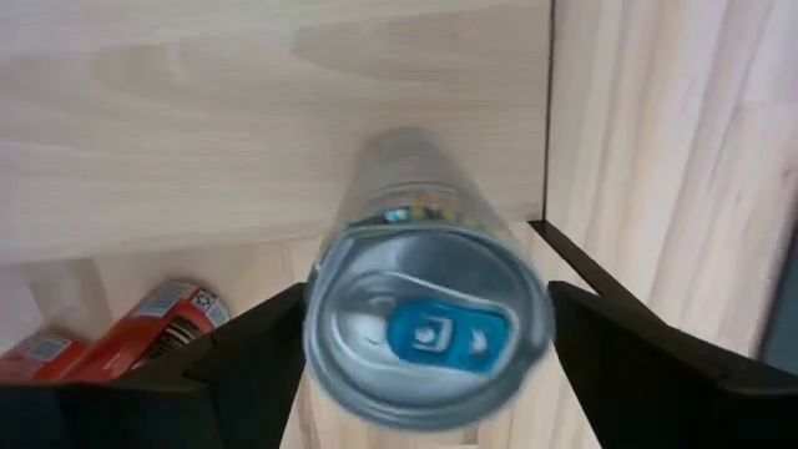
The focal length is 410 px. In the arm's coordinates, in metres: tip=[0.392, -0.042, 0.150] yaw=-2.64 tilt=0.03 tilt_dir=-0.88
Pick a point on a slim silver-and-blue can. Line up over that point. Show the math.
Slim silver-and-blue can: at (424, 331)
Where the gripper would land: (435, 295)
Gap right in the image ~ -0.004 m
Gap up in the image ~ 0.001 m
Image right, in the arm's axes = (cos(yaw), sin(yaw)) = (cos(-2.64), sin(-2.64)) = (-0.877, -0.481)
Image up, in the arm's axes = (-sin(yaw), cos(yaw)) = (0.481, -0.877)
Move = gap right * image right + gap up * image up = -0.004 * (-0.877, -0.481) + 0.001 * (0.481, -0.877) = (0.004, 0.001) m
New position = tip + move = (0.392, -0.042) + (0.004, 0.001) = (0.396, -0.041) m
Length of the move = sqrt(0.004**2 + 0.001**2) = 0.004 m
Lined up to begin with (within 0.02 m)? 0.004 < 0.02, so yes
